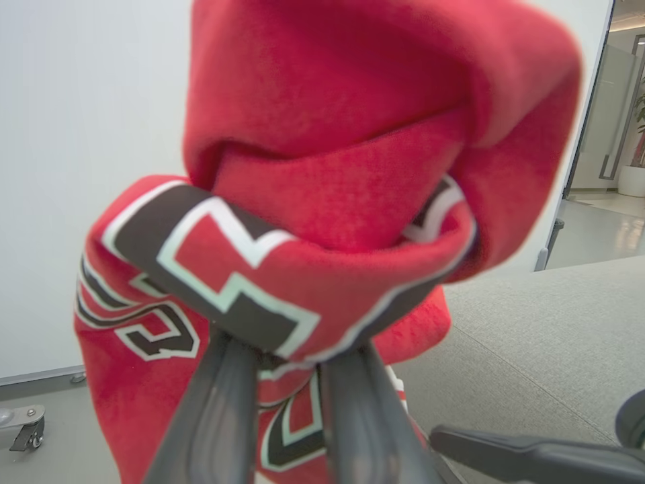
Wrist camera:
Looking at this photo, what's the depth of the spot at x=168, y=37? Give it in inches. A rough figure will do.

23 in

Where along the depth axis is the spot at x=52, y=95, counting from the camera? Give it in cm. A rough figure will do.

53 cm

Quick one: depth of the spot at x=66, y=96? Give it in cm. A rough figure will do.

54 cm

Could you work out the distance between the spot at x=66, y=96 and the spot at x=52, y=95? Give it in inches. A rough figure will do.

1 in

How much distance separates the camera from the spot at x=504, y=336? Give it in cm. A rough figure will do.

57 cm

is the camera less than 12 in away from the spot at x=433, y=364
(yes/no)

no

